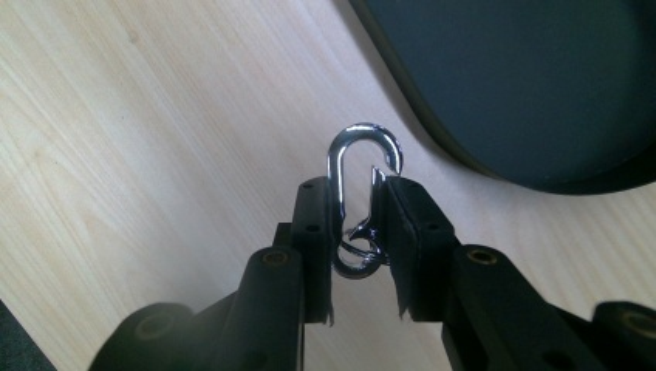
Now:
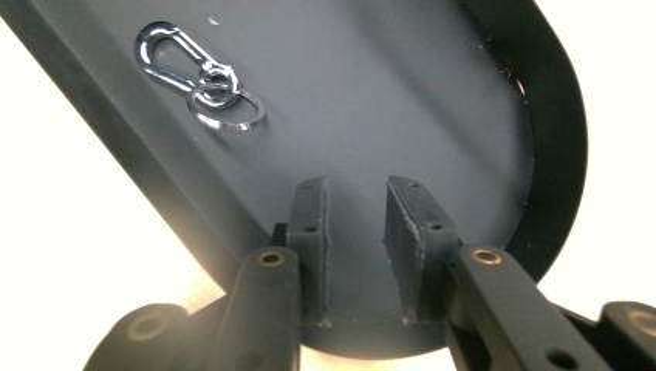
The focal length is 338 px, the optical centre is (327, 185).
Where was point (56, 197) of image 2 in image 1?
[270, 38]
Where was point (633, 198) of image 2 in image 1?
out of view
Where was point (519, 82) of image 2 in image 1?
out of view
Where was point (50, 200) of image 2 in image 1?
[265, 41]
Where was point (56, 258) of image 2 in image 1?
[264, 93]
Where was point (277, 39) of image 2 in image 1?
out of view
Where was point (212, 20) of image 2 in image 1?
out of view
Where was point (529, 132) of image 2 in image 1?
out of view
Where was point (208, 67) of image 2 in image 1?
out of view
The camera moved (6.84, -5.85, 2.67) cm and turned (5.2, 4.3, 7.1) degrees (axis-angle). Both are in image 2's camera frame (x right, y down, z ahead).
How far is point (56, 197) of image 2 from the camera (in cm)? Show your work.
Match in image 1: (270, 38)
Lens distortion: small
Corrected for the turn = (270, 38) rotated by (-5.2, -4.3, -7.1) degrees = (230, 80)
Disparity in x = 230 − 56 = 174 px
Pixels from centre = 230 − 327 = -97 px
Depth = (focal length × move right − pixels from centre × move ahead) / disparity = (338 × 6.84 − (-97) × 2.67) / 174 = (2311.92 − (-258.99)) / 174 = 2570.91 / 174 = 14.8 cm
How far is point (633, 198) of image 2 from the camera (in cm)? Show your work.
Match in image 1: out of view, so can't triangulate
Depth ≈ 16.0 cm
